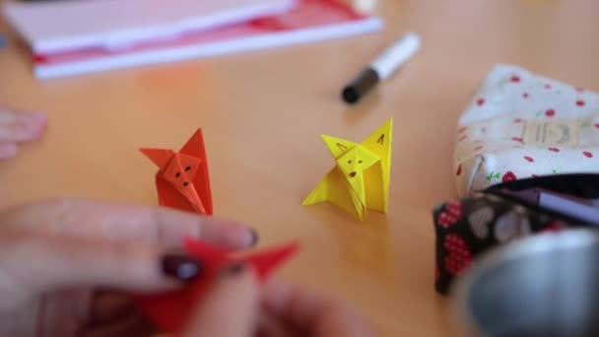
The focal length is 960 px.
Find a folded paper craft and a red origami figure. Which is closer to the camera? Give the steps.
Folded paper craft: pixel (212, 263), depth ≈ 46.4 cm
Red origami figure: pixel (183, 176), depth ≈ 55.5 cm
Depths: 46.4 < 55.5
Closer to the camera: folded paper craft
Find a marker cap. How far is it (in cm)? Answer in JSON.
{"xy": [360, 86], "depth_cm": 67.9}
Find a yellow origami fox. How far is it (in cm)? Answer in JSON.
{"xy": [358, 173], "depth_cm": 54.7}
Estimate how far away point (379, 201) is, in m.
0.561
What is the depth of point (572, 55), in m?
0.714
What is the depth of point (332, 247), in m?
0.541
